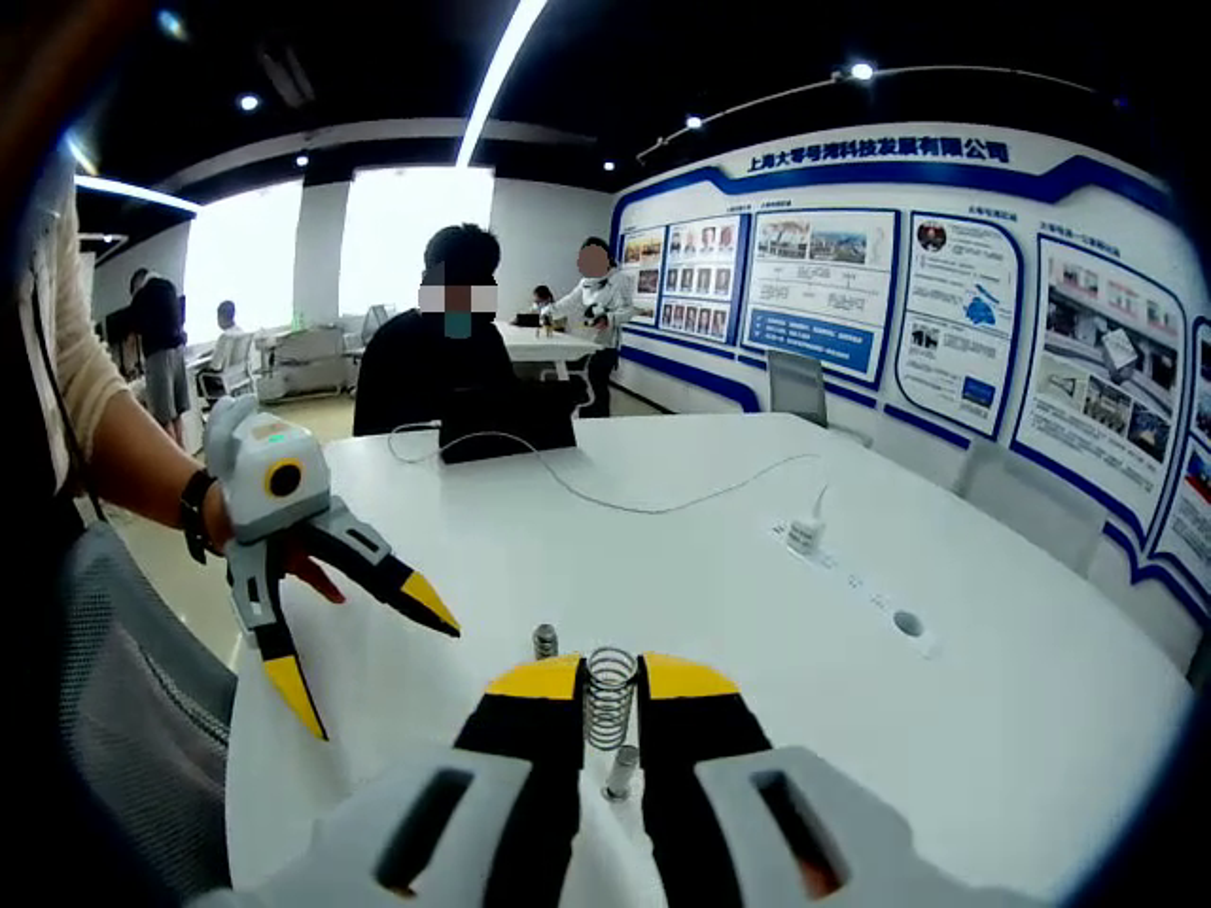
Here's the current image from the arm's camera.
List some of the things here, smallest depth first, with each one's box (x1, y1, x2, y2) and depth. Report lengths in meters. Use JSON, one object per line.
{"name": "small metal cylinder", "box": [602, 745, 640, 802], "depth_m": 0.152}
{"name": "small metal cylinder", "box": [532, 624, 558, 660], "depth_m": 0.224}
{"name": "white charger plug", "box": [785, 486, 829, 556], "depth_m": 0.417}
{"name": "black laptop", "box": [439, 382, 581, 463], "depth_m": 0.626}
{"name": "white office chair", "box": [766, 350, 872, 446], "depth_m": 1.848}
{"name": "blue white wall poster", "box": [744, 210, 897, 386], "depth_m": 2.024}
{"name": "blue white wall poster", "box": [660, 216, 740, 342], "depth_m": 3.015}
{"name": "blue white wall poster", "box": [621, 227, 664, 325], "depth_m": 3.778}

